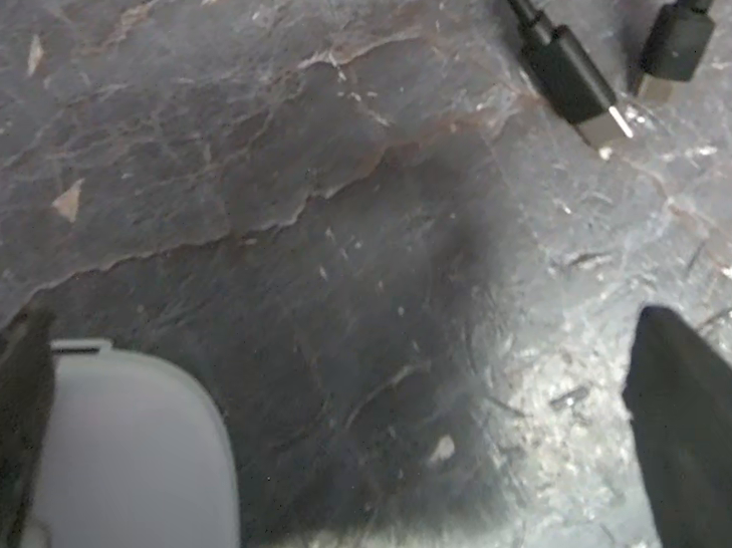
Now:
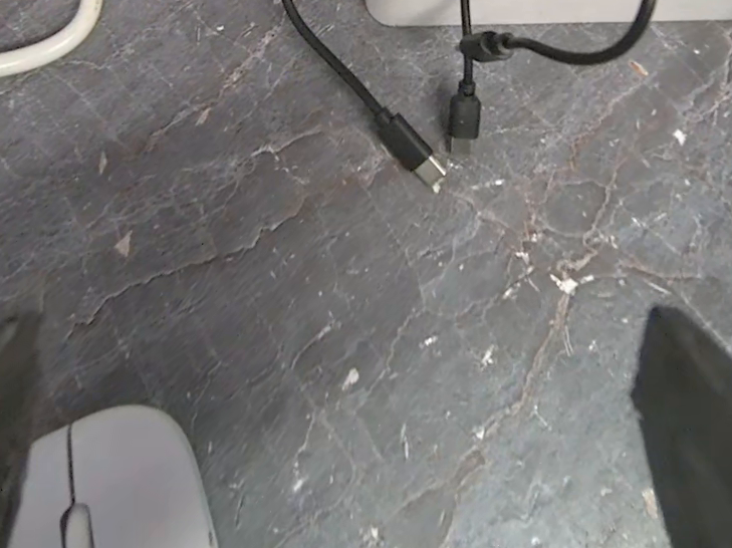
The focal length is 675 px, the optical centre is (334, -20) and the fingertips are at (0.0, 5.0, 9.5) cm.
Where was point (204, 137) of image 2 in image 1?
[217, 26]
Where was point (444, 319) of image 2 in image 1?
[599, 367]
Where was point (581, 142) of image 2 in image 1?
out of view
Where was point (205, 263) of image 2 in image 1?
[209, 244]
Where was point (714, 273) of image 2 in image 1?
out of view
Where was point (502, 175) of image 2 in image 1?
[713, 139]
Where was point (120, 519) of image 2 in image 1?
out of view
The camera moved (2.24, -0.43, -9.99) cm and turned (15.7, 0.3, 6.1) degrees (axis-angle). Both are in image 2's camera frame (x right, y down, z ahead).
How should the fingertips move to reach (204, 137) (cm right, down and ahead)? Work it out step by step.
In image 1: (217, 26)
Lens distortion: small, but non-square pixels can throw off triangulation
Estimated depth ≈ 21.4 cm
Right of the camera ≈ -4.1 cm
Down from the camera ≈ 4.6 cm
Offset = (right, down, depth) - fingertips = (-4.1, 4.6, 21.4) - (0.0, 5.0, 9.5) = (-4.1, -0.4, 11.9) cm
Between the fingers? no
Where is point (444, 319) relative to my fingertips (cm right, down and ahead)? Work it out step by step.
In image 1: (599, 367)
Lens distortion: small
Without the rotation = (599, 367) rotated by (-15.7, -0.3, -6.1) degrees = (715, 624)
Shift in y = 624 - 319 = 305 px
Pixels from centre = 624 - (-20) = 644 px
Depth = (focal length × move down - pixels from centre × move ahead) / shift = (675 × (-0.43) - 644 × (-9.99)) / 305 = (-290.25 - (-6433.56)) / 305 = 6143.31 / 305 = 20.1 cm
Right of the camera ≈ 3.3 cm
Down from the camera ≈ 9.5 cm
Offset = (right, down, depth) - fingertips = (3.3, 9.5, 20.1) - (0.0, 5.0, 9.5) = (3.3, 4.5, 10.6) cm
Between the fingers? no
